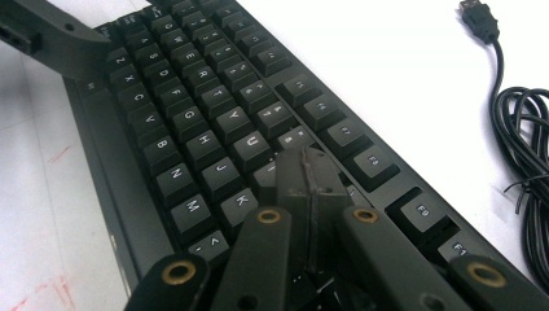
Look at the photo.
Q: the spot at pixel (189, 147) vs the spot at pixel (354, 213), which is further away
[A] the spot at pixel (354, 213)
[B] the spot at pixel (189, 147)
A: [B] the spot at pixel (189, 147)
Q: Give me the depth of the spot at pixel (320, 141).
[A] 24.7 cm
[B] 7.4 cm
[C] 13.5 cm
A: [C] 13.5 cm
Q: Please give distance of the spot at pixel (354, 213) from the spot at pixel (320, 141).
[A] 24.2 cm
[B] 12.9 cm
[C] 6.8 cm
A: [C] 6.8 cm
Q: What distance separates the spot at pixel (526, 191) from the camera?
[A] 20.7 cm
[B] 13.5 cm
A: [B] 13.5 cm
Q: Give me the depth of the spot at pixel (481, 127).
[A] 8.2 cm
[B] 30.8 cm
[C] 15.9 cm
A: [C] 15.9 cm
